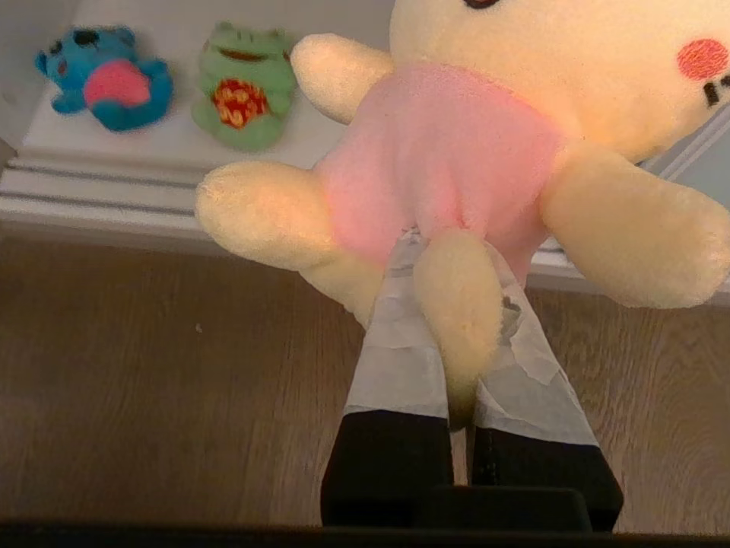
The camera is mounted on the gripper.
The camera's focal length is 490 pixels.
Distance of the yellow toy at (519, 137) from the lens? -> 11.9cm.
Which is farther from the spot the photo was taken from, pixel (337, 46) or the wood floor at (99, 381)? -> The wood floor at (99, 381).
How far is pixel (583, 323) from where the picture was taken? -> 67.2cm.
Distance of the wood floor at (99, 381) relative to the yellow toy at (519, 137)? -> 68.7cm.
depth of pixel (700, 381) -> 64.3cm.
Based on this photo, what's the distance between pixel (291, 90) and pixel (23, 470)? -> 59.0cm.
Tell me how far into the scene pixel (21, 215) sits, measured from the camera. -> 68.0cm.
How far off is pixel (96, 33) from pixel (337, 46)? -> 64.6cm.
